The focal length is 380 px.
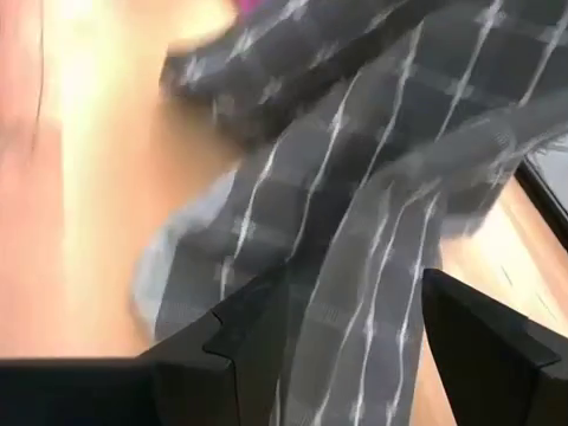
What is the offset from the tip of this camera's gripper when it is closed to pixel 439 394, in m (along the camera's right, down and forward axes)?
(0.070, 0.088, 0.106)

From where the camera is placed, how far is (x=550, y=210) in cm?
39.8

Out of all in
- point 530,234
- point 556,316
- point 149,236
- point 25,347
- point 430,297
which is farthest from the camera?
point 530,234

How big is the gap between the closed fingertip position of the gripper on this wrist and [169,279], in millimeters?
113

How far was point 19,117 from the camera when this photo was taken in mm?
228

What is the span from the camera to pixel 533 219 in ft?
1.23

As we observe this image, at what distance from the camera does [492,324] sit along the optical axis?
0.220 ft

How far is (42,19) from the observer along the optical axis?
11.05 inches

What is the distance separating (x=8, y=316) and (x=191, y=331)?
140 millimetres

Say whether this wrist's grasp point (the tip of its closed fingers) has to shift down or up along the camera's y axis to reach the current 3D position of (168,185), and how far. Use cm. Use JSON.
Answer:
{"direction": "up", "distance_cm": 3.6}

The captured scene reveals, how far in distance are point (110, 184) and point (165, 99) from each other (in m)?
0.09

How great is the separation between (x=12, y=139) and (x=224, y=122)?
120 mm

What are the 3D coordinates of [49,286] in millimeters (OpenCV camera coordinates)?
(-104, 33, 179)

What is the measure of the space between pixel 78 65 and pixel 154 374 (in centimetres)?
28.6

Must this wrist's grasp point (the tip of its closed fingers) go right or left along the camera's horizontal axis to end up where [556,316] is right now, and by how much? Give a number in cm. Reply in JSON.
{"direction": "right", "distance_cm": 20.9}

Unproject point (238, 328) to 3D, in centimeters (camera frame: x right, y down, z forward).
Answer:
(-0.8, 2.0, 6.8)

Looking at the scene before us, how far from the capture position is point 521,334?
6.3 centimetres

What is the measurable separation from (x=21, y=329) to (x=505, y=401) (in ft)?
0.58

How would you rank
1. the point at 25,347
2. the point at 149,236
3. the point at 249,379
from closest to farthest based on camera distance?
the point at 249,379
the point at 25,347
the point at 149,236

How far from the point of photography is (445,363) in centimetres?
8.5

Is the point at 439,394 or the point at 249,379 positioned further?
the point at 439,394

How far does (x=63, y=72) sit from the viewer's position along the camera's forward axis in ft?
0.85

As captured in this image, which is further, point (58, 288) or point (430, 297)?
point (58, 288)

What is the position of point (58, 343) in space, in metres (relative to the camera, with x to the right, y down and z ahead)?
(-0.092, 0.054, 0.165)

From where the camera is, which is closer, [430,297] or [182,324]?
[430,297]

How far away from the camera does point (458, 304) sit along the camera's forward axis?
78mm

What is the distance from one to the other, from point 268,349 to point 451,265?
24.5 cm
